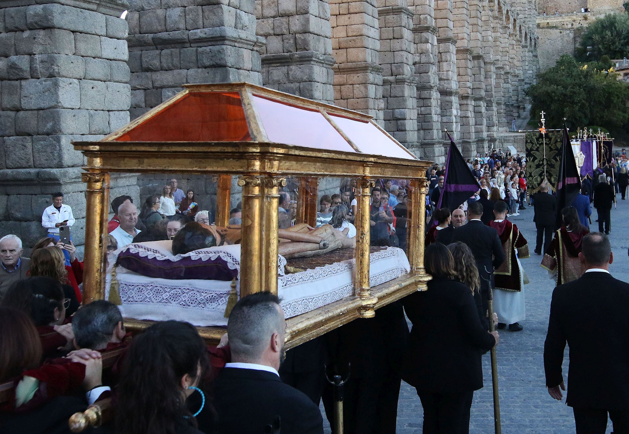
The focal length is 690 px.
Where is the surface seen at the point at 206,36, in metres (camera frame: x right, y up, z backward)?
(-1.71, 2.85, -10.92)

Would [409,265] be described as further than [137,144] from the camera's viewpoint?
Yes

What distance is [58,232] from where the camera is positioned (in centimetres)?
850

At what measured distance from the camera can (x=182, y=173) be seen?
312 centimetres

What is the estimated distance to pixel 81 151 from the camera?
3.29 m

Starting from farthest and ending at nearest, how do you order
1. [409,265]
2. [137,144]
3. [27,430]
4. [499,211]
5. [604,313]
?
[499,211] → [409,265] → [604,313] → [137,144] → [27,430]

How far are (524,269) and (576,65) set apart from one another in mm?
51178

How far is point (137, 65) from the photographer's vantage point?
11.8m

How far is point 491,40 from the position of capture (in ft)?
132

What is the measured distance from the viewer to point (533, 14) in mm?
66688

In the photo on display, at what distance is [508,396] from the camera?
591cm

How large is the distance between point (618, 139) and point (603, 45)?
17.2m

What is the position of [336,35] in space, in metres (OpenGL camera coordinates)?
(0.57, 4.70, -17.88)

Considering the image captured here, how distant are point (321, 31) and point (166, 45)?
4.17 meters

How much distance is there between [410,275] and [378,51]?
1511 centimetres

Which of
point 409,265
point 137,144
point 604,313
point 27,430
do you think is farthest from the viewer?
point 409,265

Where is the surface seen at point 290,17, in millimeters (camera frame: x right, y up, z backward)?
(-491, 4145, -14312)

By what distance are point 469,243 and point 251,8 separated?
6328 millimetres

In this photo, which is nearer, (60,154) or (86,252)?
(86,252)

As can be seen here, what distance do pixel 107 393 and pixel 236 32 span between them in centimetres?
928

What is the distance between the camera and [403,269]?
4.49 meters

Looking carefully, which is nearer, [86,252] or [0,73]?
[86,252]

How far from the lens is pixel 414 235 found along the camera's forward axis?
4.80 meters
